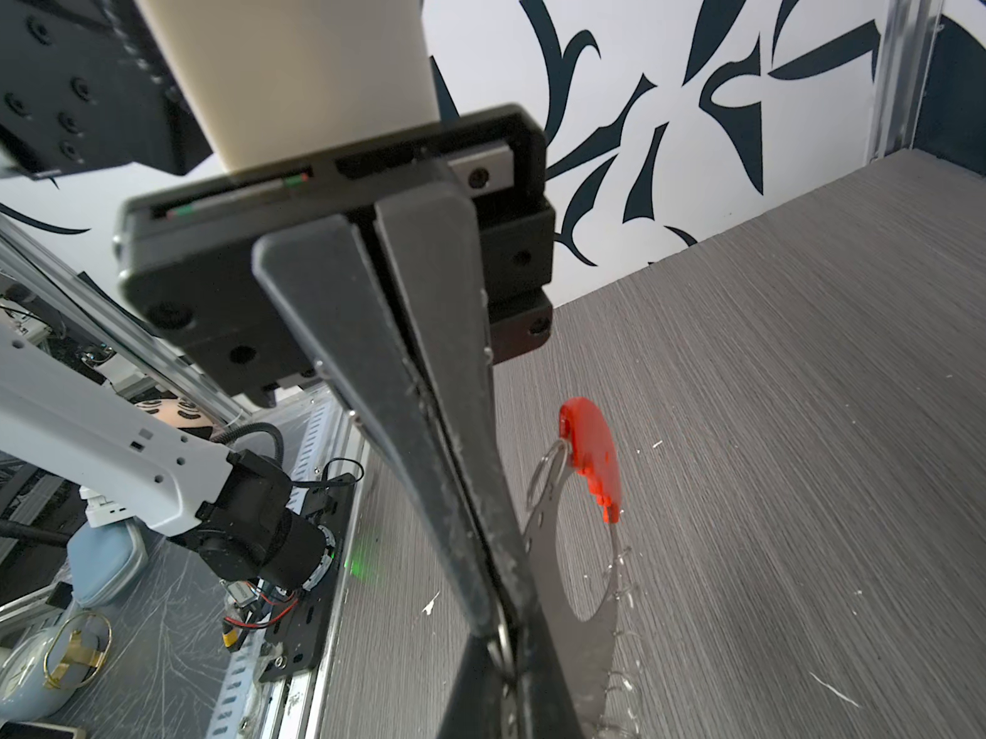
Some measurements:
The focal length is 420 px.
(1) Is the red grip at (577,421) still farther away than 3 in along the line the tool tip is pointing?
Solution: No
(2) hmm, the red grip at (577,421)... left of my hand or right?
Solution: Right, I think.
